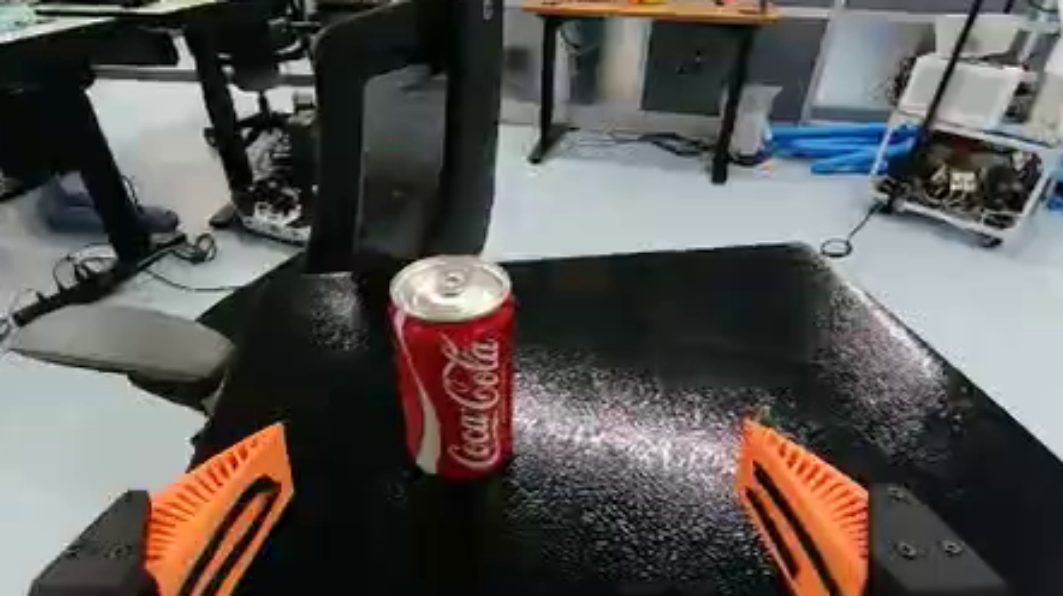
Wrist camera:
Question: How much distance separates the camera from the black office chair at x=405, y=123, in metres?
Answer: 0.594 m

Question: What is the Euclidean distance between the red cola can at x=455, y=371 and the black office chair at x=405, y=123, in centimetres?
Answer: 40.1 cm

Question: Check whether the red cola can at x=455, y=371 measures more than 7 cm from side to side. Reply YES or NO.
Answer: NO

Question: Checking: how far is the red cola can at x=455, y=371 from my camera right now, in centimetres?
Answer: 27.4 cm

